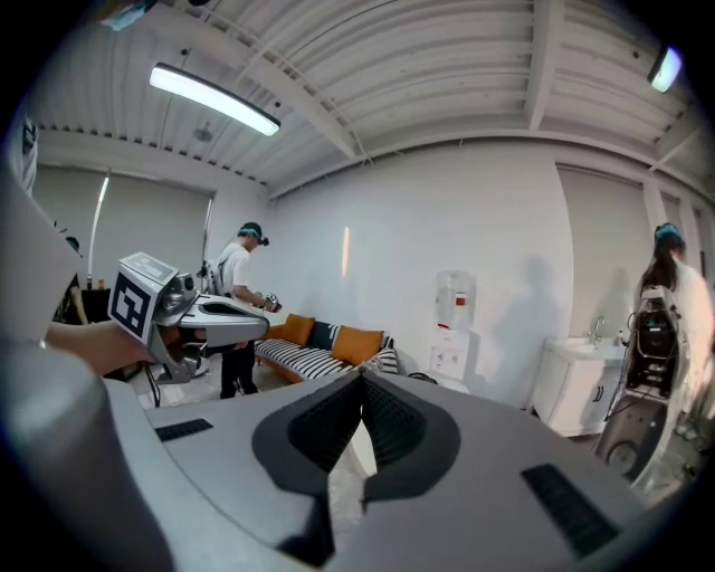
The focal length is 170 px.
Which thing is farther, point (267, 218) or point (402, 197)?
point (267, 218)

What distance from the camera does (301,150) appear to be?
1755 millimetres

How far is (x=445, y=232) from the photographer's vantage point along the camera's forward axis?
1447mm

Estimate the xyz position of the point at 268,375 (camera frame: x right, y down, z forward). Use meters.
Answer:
(-1.106, 1.055, 1.736)

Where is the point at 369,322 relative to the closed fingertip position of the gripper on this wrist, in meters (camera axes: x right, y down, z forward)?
(0.095, 0.326, 1.717)

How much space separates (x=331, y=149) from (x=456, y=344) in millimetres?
2536

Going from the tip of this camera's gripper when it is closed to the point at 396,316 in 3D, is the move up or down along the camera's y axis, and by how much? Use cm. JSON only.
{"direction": "down", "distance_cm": 24.1}

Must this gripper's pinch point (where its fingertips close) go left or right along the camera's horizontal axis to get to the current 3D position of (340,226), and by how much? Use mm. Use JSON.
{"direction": "left", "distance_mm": 258}

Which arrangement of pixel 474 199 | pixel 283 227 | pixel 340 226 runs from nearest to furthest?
pixel 474 199 → pixel 340 226 → pixel 283 227

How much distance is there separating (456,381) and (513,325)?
0.706 metres

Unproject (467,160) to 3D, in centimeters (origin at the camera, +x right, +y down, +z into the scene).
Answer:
(107.4, -129.1, 129.6)

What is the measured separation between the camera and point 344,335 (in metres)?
1.772

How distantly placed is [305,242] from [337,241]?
1.950ft

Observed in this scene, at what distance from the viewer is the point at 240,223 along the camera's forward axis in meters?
2.315

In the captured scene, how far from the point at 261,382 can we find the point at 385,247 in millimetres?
2057

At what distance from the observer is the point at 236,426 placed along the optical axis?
0.044m

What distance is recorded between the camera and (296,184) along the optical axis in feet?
7.517

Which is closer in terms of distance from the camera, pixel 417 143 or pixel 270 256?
pixel 417 143

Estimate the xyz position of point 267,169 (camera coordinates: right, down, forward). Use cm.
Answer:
(-142.7, -181.0, 206.5)

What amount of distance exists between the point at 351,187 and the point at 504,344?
2.392m

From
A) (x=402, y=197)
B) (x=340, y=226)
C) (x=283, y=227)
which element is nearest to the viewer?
(x=402, y=197)

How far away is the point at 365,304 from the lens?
1.847m

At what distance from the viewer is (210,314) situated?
158 millimetres

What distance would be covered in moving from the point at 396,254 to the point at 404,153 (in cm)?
122.5

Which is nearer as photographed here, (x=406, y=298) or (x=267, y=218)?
(x=406, y=298)

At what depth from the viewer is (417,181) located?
5.137ft

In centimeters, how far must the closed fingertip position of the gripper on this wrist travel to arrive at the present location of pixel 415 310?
157.8
